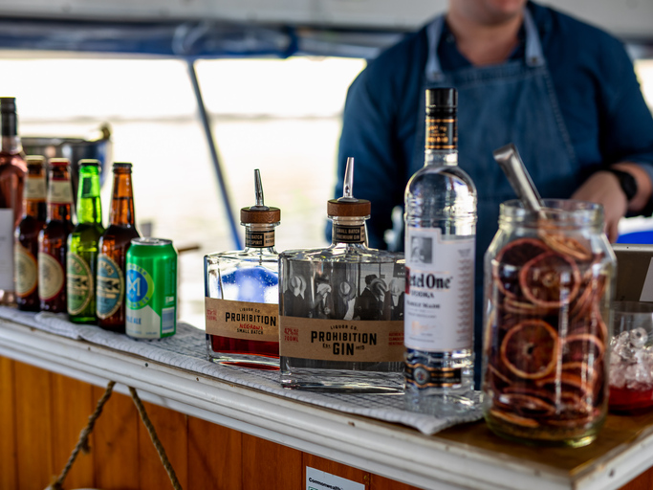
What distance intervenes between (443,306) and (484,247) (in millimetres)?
1149

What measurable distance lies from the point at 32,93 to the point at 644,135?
327cm

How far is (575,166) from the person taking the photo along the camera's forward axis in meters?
1.83

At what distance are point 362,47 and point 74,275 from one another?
133 inches

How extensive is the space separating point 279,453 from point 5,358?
698mm

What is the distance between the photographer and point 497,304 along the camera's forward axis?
708 mm

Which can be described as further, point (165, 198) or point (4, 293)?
point (165, 198)

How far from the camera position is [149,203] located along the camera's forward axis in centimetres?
520

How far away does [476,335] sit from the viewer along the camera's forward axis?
1.63m

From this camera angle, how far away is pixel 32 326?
124 cm

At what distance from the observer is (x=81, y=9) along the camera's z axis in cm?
373

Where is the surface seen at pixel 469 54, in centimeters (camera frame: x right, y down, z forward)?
(37, -50, 191)

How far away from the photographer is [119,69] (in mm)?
4121

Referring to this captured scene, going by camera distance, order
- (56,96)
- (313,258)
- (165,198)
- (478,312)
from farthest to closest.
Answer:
(165,198) > (56,96) > (478,312) > (313,258)

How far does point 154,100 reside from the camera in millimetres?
4332

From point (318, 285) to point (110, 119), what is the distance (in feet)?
12.5

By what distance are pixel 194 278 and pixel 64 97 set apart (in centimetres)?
135

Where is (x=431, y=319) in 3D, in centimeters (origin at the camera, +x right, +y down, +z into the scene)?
(11, 8, 77)

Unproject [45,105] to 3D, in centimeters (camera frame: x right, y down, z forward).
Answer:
(-156, -77, 407)

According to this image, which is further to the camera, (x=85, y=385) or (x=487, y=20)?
(x=487, y=20)

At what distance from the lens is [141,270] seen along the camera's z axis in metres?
1.05

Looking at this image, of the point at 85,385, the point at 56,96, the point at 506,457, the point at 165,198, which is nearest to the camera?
the point at 506,457

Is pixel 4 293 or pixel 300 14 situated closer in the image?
pixel 4 293
